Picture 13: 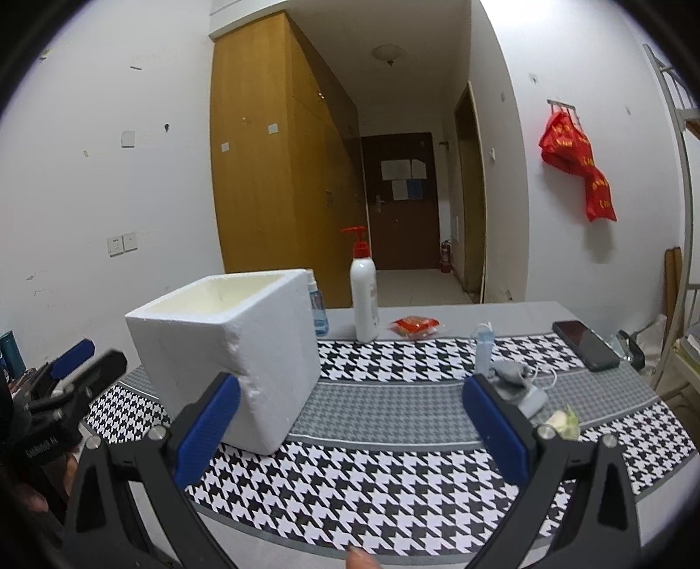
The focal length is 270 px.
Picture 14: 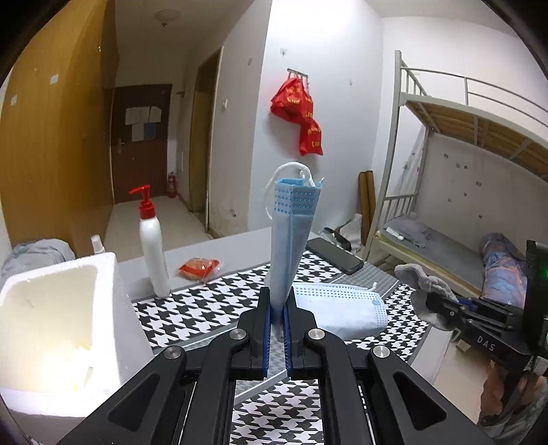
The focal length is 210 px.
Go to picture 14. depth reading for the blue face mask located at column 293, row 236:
83 millimetres
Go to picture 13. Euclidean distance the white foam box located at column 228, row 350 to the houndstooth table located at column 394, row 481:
190 millimetres
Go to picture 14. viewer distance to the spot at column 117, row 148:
2528 millimetres
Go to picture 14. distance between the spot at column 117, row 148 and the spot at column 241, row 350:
3895 millimetres
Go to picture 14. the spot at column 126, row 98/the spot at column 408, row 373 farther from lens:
the spot at column 126, row 98
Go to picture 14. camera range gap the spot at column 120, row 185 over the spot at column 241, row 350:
2742 millimetres
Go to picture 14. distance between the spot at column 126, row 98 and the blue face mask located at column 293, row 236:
3977 millimetres
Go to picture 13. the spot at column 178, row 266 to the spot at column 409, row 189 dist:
3266 millimetres
